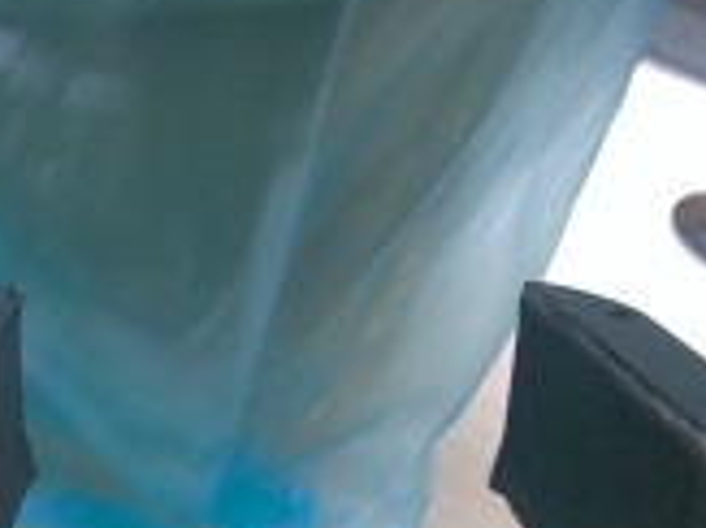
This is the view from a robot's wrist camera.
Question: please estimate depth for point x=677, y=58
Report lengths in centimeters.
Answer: ~165.3 cm

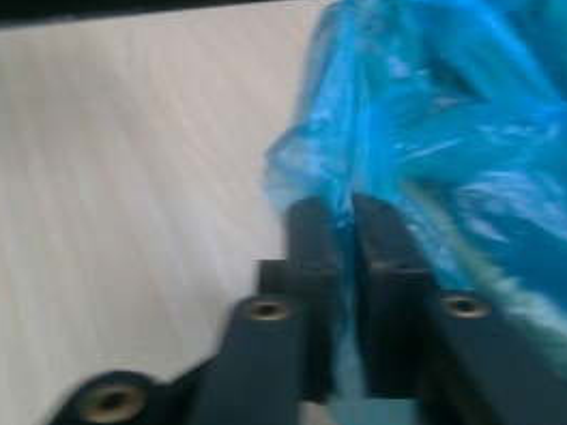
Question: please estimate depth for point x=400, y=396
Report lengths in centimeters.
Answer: ~8.1 cm

